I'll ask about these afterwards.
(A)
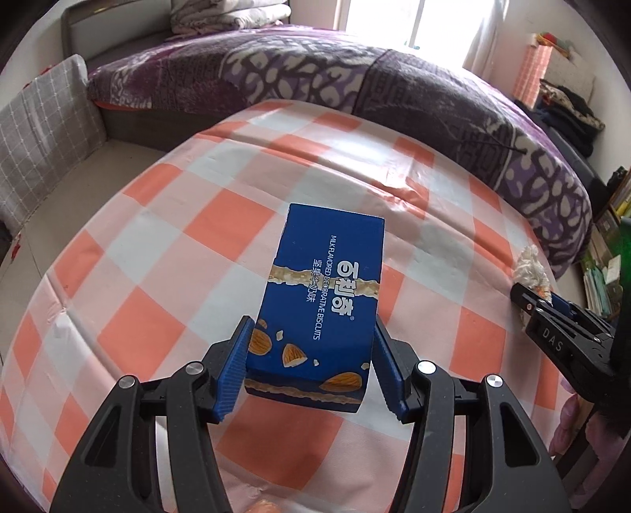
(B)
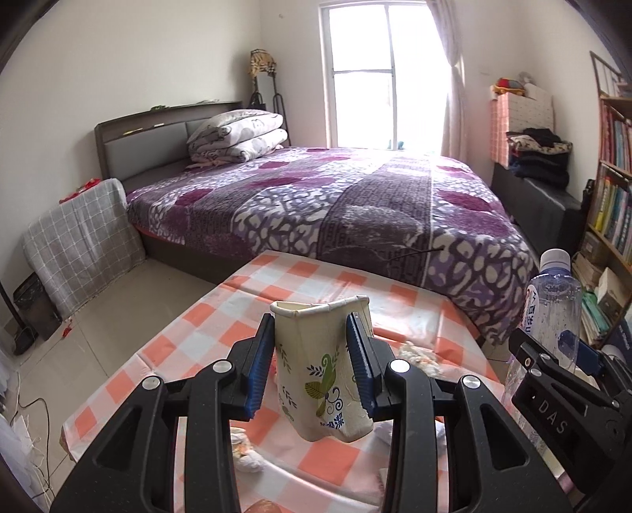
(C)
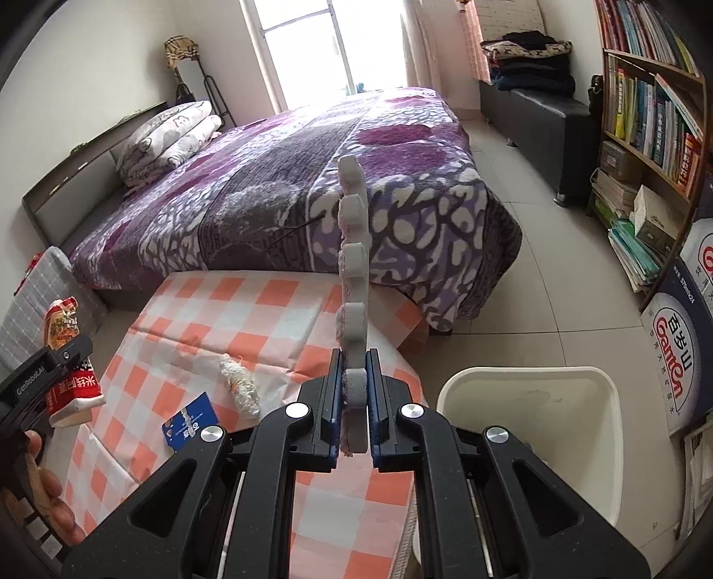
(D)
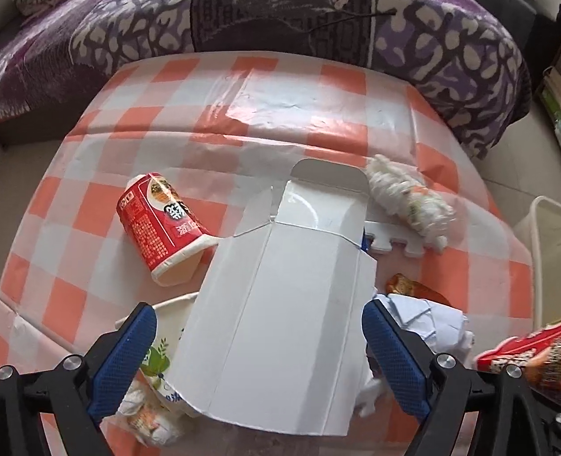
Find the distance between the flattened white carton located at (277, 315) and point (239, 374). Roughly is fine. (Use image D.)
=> approx 0.03 m
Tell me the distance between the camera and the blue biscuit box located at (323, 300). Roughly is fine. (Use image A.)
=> Roughly 0.11 m.
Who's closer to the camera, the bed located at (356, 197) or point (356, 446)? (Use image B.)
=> point (356, 446)
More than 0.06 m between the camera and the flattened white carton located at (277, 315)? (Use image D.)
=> yes
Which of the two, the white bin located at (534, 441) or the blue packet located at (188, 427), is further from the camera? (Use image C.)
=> The white bin.
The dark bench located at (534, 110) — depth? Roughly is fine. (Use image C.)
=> Maybe 0.77 m.
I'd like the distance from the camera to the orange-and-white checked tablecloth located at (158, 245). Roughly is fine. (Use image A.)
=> Looks like 0.17 m.
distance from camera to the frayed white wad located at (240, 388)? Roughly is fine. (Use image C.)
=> That's 0.27 m.
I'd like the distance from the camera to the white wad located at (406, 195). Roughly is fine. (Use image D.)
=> The white wad located at (406, 195) sits about 0.19 m away.
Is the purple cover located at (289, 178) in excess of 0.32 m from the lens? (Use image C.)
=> yes
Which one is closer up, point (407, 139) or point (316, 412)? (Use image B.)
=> Should be point (316, 412).
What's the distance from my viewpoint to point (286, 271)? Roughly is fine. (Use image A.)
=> Close to 0.11 m.
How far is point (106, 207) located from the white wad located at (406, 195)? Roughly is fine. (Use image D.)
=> Just about 0.28 m.
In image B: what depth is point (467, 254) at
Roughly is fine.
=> The depth is 0.45 m.
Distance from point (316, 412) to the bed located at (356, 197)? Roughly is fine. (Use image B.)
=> approx 0.62 m
